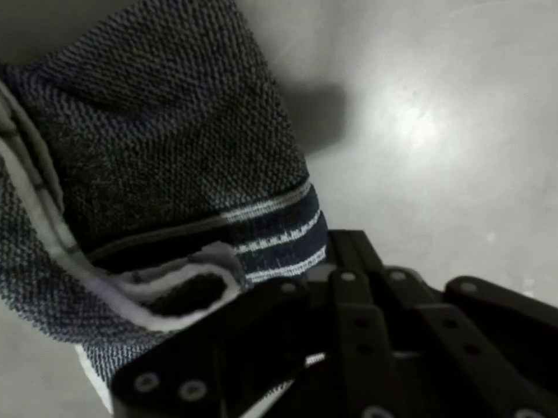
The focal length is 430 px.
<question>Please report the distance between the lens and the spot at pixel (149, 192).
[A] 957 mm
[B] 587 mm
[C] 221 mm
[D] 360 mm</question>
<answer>C</answer>
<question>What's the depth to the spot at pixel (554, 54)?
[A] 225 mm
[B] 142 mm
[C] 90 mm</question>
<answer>A</answer>
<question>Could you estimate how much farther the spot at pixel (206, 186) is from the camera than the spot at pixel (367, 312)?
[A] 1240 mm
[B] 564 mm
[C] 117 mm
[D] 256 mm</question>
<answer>C</answer>
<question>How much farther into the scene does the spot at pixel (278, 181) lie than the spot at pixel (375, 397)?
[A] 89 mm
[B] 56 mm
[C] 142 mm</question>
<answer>C</answer>
